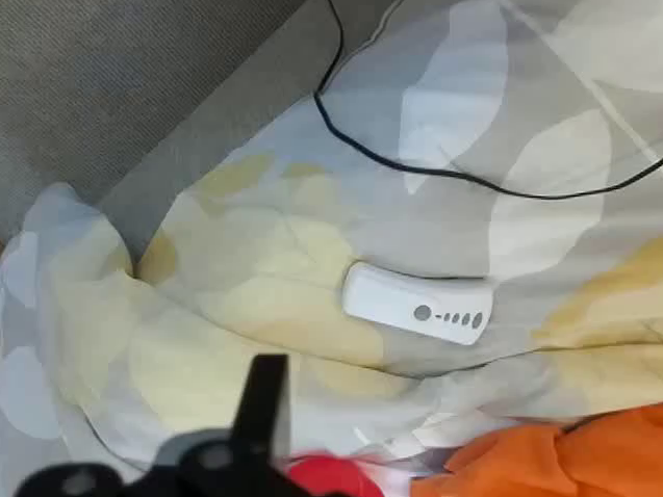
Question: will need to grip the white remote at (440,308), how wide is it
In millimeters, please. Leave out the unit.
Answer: 48

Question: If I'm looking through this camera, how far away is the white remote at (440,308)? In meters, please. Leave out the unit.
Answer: 0.663

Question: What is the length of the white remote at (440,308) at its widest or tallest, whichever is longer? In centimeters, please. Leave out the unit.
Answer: 13.4

